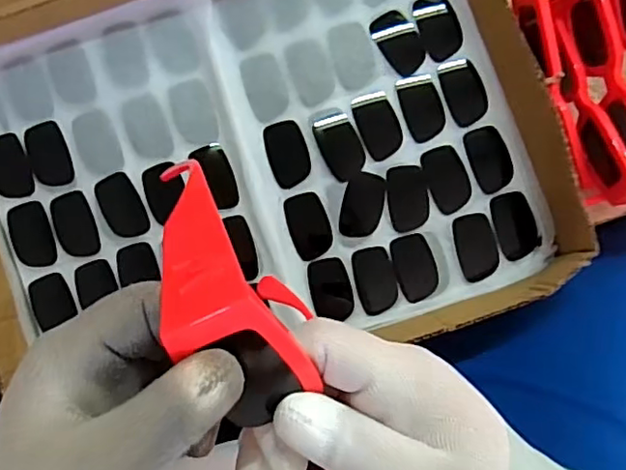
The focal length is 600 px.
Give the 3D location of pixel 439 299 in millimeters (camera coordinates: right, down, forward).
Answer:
(94, 49, 457)

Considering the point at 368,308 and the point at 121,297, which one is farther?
the point at 368,308

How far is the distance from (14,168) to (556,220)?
0.409 m

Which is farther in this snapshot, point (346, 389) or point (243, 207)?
point (243, 207)

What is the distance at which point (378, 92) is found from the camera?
46.0 cm

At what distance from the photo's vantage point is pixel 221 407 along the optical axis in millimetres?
200

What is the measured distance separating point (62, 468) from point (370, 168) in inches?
12.92

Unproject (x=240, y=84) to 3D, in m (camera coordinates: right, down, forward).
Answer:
(-0.057, -0.114, 0.457)

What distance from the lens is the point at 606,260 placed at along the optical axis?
471 millimetres

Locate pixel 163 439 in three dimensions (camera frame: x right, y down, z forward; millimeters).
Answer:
(-49, 67, 190)

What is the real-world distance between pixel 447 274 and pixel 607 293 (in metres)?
0.121

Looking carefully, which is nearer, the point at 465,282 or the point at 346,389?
the point at 346,389

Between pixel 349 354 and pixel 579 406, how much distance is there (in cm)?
29.1

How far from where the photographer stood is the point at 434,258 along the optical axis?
46.0cm

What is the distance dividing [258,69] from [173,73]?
0.215ft

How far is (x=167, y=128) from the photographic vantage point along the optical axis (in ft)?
1.483

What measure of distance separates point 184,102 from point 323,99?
106mm

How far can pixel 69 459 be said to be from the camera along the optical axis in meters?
0.185

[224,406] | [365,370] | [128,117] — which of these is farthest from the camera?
[128,117]

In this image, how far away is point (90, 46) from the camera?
0.452m

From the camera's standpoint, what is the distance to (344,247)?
0.455m

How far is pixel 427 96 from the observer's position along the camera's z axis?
46.8 centimetres

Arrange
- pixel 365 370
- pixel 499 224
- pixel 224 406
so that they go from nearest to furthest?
pixel 224 406 → pixel 365 370 → pixel 499 224
